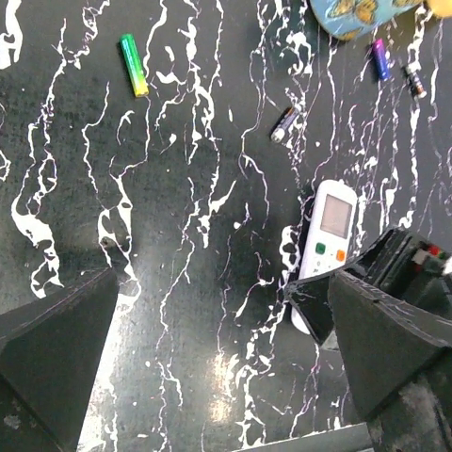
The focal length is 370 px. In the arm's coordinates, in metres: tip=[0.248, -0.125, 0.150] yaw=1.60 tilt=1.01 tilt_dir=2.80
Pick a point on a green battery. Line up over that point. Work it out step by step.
Green battery: at (128, 46)
Where the gripper would land: (126, 261)
Error right in the picture ≈ -0.006 m
Error up in the picture ≈ 0.157 m
Picture right, in the arm's axes = (cos(yaw), sin(yaw)) = (cos(1.60), sin(1.60)) = (-0.029, 1.000)
Picture up, in the arm's axes = (-sin(yaw), cos(yaw)) = (-1.000, -0.029)
Move = error right × picture right + error up × picture up = -0.006 × (-0.029, 1.000) + 0.157 × (-1.000, -0.029) = (-0.157, -0.011) m
Goal = tip + move = (0.248, -0.125) + (-0.157, -0.011) = (0.091, -0.136) m
Length of the move = √((-0.157)² + (-0.011)²) = 0.157 m
Lined up before moving (within 0.02 m)? 0.157 ≥ 0.02, so no
